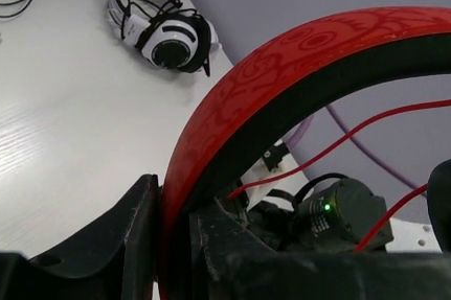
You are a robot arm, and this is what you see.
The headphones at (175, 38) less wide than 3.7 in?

nope

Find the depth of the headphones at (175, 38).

26.4 in

